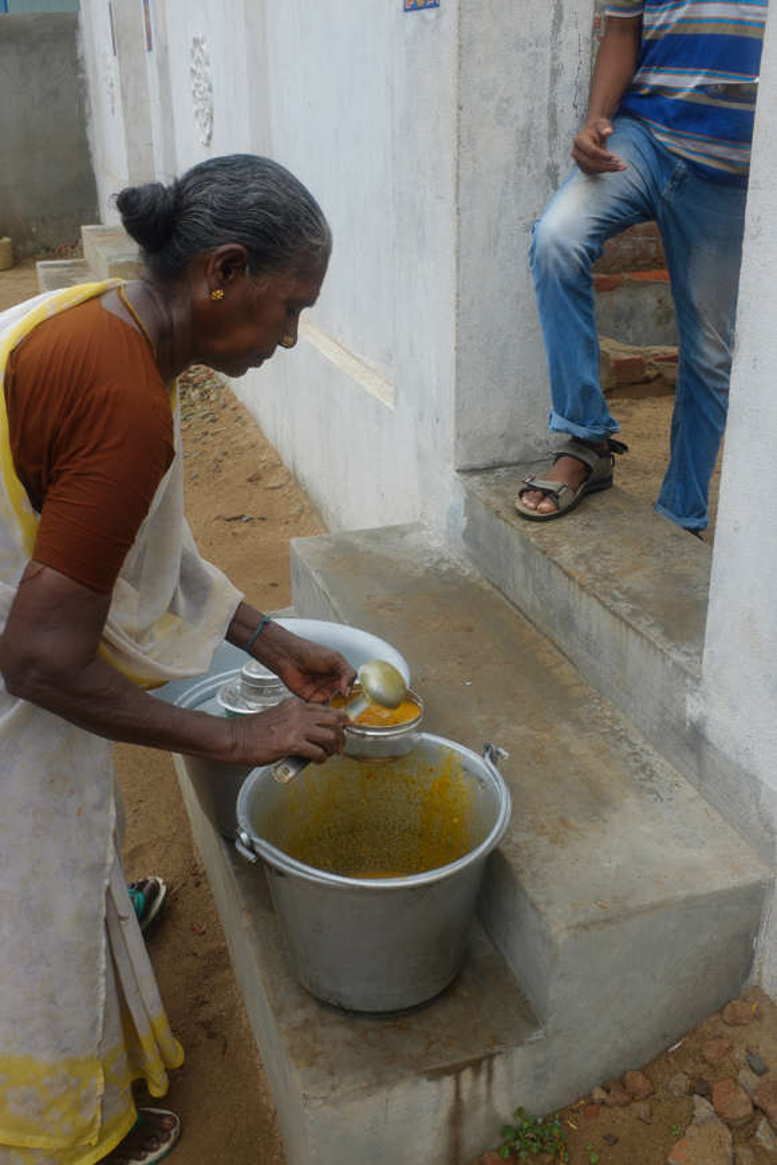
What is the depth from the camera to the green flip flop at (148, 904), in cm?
270.9
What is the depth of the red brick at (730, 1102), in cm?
183.4
